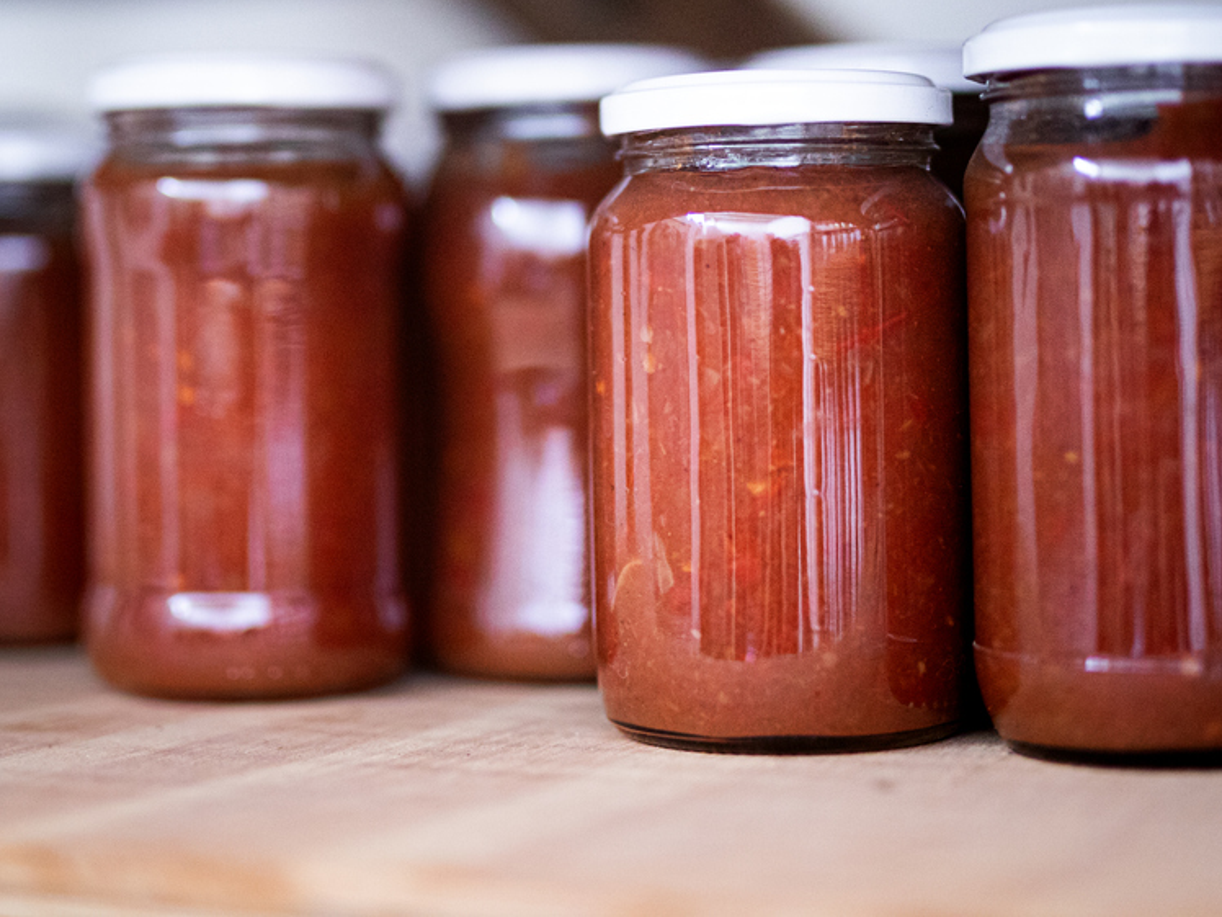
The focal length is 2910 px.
### Distance from the glass jar seen at (1159,388) to the white jar lid seen at (1154,36)?
7 cm

